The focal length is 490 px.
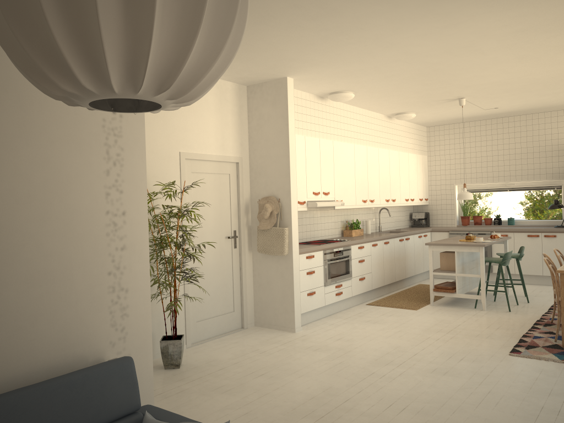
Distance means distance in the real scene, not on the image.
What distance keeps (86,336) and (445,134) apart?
8.44 metres

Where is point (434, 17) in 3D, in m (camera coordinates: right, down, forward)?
(1.21, -1.51, 3.88)

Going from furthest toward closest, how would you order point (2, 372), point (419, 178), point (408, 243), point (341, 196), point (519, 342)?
1. point (419, 178)
2. point (408, 243)
3. point (341, 196)
4. point (519, 342)
5. point (2, 372)

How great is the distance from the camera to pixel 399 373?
13.5ft

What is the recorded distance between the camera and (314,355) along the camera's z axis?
468 cm

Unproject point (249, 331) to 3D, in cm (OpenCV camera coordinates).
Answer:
(-37, 143, 564)

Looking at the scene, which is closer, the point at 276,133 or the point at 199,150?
the point at 199,150

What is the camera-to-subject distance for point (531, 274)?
8.05m

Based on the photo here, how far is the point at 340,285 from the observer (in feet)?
21.1

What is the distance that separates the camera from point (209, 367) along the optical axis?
4.44 m

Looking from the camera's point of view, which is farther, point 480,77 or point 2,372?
point 480,77

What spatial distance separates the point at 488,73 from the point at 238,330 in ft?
13.6

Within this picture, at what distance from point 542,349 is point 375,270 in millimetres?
2886

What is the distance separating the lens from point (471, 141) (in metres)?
9.12

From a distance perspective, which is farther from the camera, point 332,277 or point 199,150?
point 332,277

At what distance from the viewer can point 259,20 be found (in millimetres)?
3823

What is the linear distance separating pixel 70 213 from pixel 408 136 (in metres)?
7.55

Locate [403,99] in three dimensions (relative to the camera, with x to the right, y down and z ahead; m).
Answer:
(1.74, -1.54, 6.99)

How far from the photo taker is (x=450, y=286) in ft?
21.9

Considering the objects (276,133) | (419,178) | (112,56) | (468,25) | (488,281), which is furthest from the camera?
(419,178)

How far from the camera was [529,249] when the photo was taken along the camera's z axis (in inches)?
317

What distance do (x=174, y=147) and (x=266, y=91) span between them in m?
1.39

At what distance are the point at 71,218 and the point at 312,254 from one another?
3956mm
